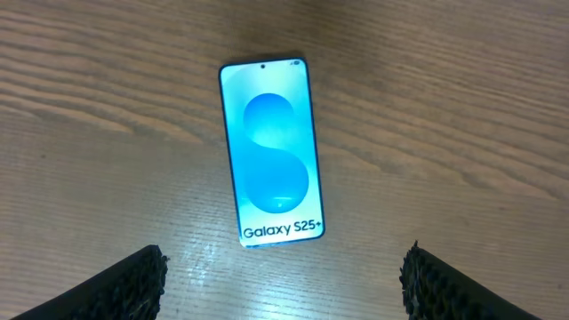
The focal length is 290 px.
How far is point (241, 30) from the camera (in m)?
0.246
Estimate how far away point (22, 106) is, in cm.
23.6
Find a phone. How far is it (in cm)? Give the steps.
Pixel: (265, 85)
Edges: (261, 60), (283, 242)
Apparent span = sqrt((283 - 261)^2 + (242 - 60)^2) = 183 px
Real span: about 15.7 cm
Distance = focal length * real span / apparent span = 290 * 15.7 / 183 = 24.9 cm
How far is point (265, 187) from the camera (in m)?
0.248
